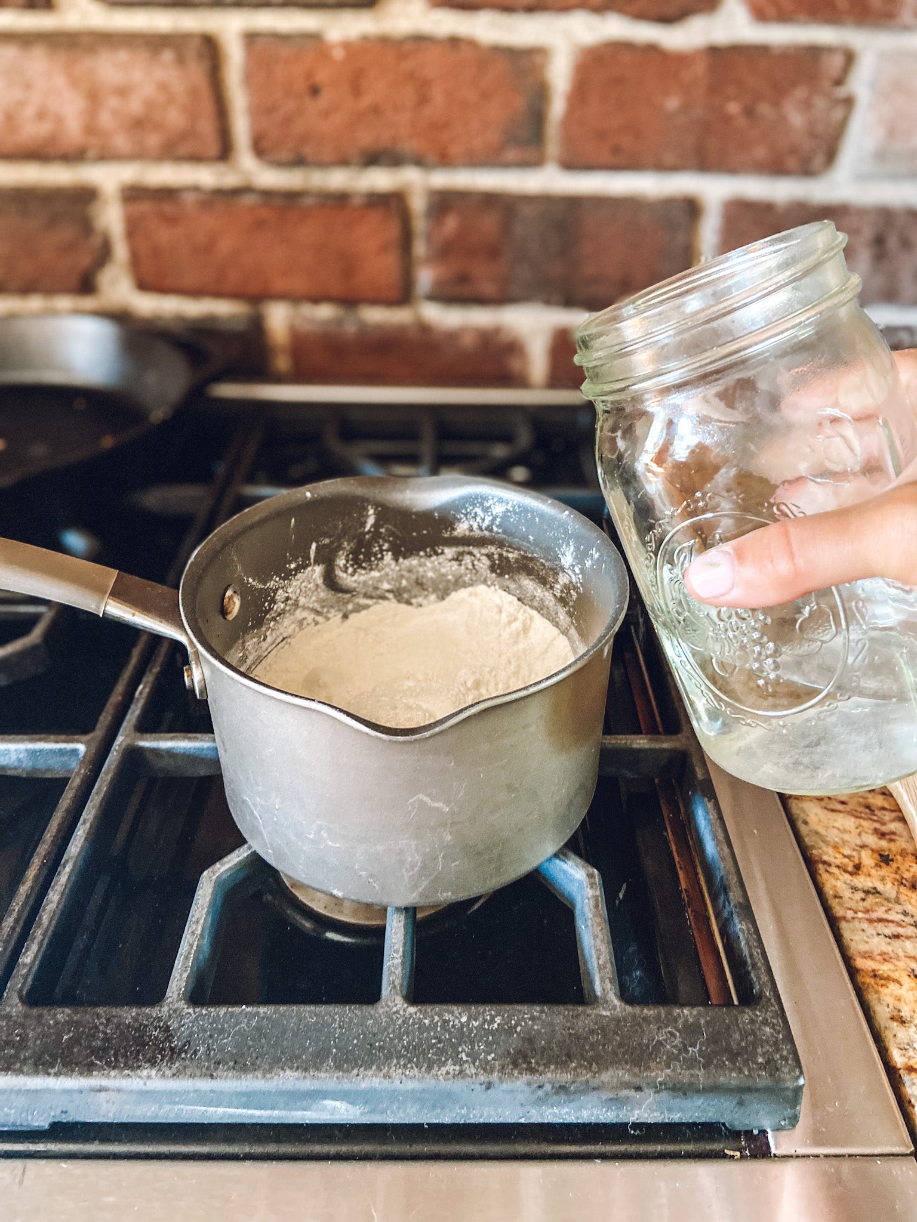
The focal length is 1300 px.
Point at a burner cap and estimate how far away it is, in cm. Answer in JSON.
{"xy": [346, 907], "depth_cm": 56.4}
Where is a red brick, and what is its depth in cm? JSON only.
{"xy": [395, 103], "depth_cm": 82.7}
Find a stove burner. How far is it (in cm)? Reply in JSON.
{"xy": [353, 913], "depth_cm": 56.2}
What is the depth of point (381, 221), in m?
0.864
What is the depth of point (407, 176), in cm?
85.2
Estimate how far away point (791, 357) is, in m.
0.545
